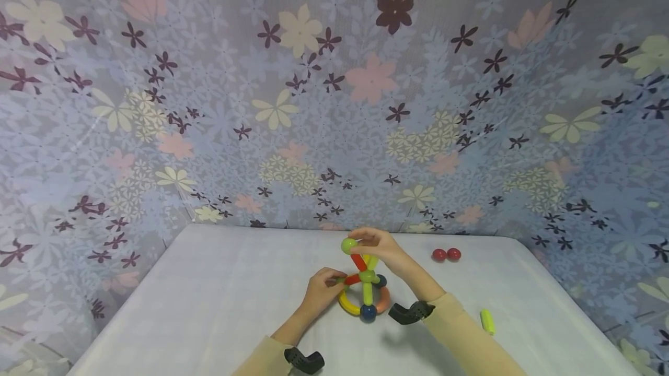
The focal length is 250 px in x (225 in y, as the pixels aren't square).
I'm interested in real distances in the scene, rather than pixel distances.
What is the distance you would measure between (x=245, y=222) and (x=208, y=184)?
17.9 centimetres

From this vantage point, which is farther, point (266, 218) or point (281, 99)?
point (266, 218)

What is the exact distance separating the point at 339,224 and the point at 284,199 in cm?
19.1

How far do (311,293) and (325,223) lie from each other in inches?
10.92

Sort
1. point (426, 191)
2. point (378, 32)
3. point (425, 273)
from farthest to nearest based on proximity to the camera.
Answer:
point (426, 191) > point (425, 273) > point (378, 32)

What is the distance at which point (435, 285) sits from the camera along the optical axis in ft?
1.415

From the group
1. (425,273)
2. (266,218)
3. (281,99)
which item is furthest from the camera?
(266,218)

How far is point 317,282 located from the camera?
534 millimetres

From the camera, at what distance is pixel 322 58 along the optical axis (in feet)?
1.410

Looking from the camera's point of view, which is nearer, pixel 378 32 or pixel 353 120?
pixel 378 32

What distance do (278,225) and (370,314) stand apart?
0.389 m

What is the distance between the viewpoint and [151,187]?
1.975ft

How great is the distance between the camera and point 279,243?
2.391 ft

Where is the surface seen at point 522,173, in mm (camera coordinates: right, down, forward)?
(484, -38, 626)

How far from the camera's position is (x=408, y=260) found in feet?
1.491

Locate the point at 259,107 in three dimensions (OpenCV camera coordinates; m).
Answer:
(-0.136, -0.179, 0.508)

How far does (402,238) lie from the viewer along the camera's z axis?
0.762 metres

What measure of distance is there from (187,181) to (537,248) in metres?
0.984

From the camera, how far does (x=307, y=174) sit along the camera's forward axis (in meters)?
0.619

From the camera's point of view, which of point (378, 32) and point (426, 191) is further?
point (426, 191)

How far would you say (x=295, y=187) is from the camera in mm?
652

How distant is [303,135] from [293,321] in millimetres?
407

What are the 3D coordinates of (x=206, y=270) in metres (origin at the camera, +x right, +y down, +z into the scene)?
(-0.304, 0.233, 0.634)
